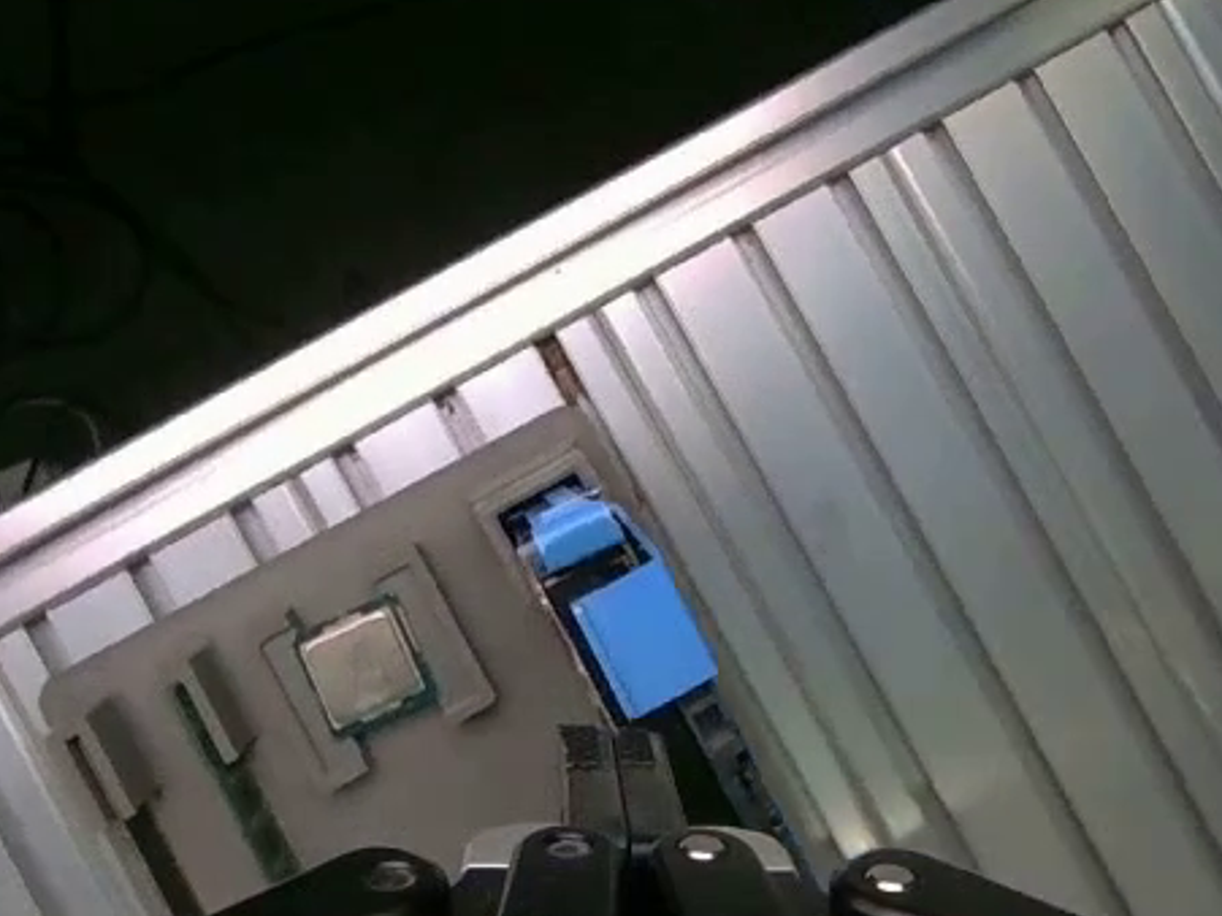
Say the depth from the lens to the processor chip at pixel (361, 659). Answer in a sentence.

The processor chip at pixel (361, 659) is at a depth of 34.7 centimeters.

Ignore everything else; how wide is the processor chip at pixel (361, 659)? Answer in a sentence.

A grasp on the processor chip at pixel (361, 659) requires a jaw opening of about 3.4 centimeters.

